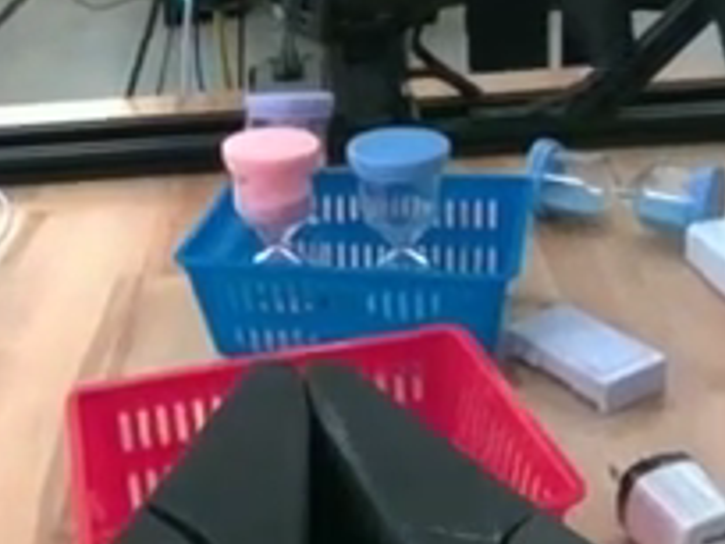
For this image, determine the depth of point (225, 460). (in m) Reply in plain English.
In this image, the depth of point (225, 460) is roughly 0.083 m.
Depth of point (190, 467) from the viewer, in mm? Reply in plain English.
The camera sees point (190, 467) at a depth of 81 mm.
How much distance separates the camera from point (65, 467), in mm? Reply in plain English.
The camera is separated from point (65, 467) by 469 mm.
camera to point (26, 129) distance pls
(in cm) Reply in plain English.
Relative to the camera, point (26, 129) sits at a depth of 80.7 cm.
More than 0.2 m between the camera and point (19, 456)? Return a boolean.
true
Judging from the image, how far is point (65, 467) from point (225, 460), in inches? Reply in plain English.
The real-world distance between point (65, 467) and point (225, 460) is approximately 16.1 in.
